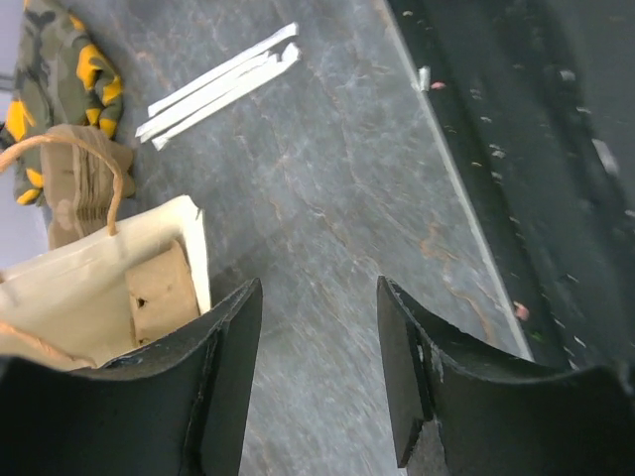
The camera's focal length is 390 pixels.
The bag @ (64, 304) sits 0.237 m from the gripper's fingertips.
